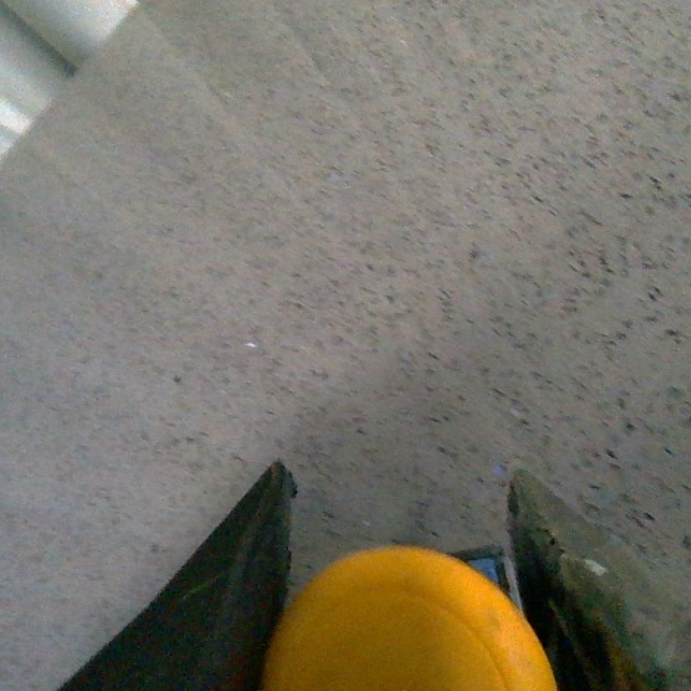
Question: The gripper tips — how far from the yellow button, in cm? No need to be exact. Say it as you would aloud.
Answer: four centimetres

